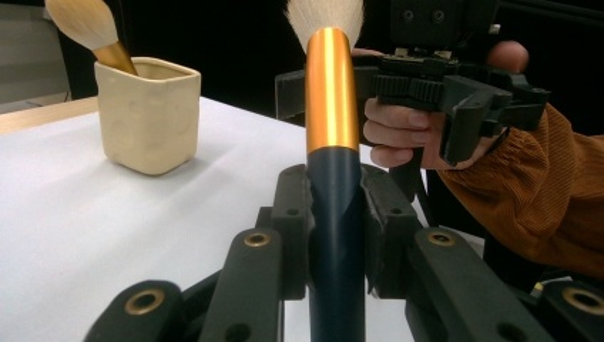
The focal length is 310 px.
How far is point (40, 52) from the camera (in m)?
1.347
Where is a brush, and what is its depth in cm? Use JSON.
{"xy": [83, 17], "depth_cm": 26.4}
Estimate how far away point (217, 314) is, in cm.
4.3
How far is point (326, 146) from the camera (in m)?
0.086
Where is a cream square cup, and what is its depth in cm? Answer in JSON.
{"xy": [147, 101], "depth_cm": 29.7}
